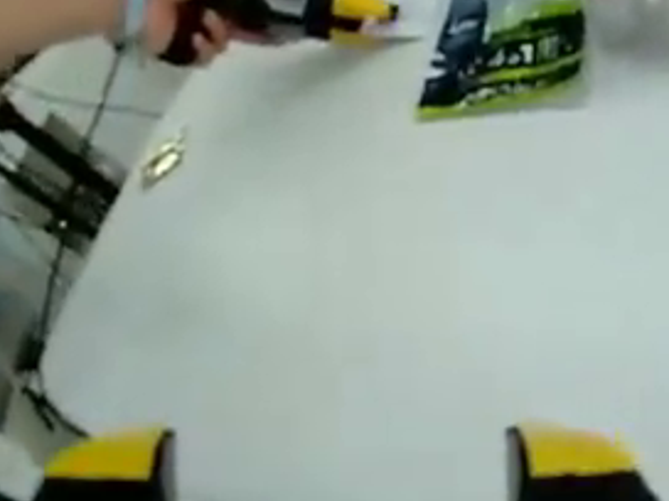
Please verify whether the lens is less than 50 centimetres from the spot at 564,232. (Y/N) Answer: Y.
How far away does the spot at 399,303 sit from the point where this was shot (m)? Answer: 0.270 metres.
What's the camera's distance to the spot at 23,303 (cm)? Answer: 133.8 centimetres.
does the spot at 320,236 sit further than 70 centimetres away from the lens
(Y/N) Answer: N.
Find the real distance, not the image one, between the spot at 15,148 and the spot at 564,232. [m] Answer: 1.968 metres.
